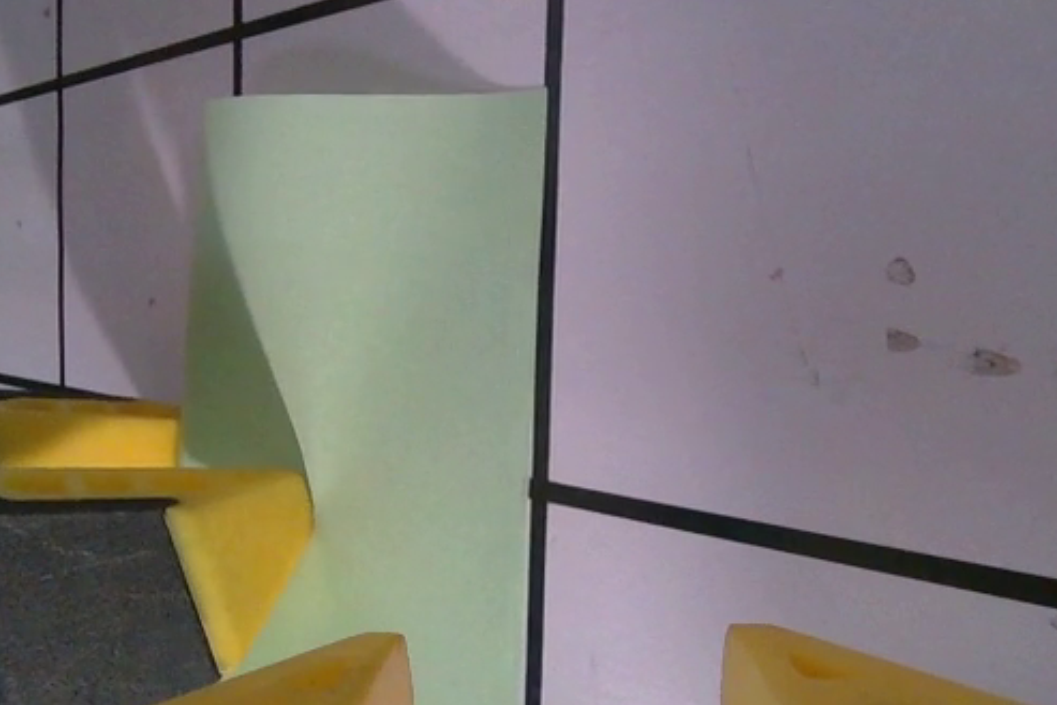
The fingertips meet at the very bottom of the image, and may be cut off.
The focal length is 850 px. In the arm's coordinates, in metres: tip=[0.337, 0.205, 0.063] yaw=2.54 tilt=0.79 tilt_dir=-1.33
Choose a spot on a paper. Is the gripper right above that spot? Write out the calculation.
Paper: pixel (417, 268)
Going straight down, the gripper lands at: (757, 583)
Gap right in the image ≈ -0.073 m
Gap up in the image ≈ 0.057 m
Image right, in the arm's axes = (cos(yaw), sin(yaw)) = (cos(2.54), sin(2.54)) = (-0.824, 0.566)
Image up, in the arm's axes = (-sin(yaw), cos(yaw)) = (-0.566, -0.824)
Move = gap right × image right + gap up × image up = -0.073 × (-0.824, 0.566) + 0.057 × (-0.566, -0.824) = (0.028, -0.088) m
New position = tip + move = (0.337, 0.205) + (0.028, -0.088) = (0.365, 0.117) m
Distance to move = √(0.028² + (-0.088)²) = 0.092 m
Lined up (within 0.02 m)? 0.092 ≥ 0.02, so no
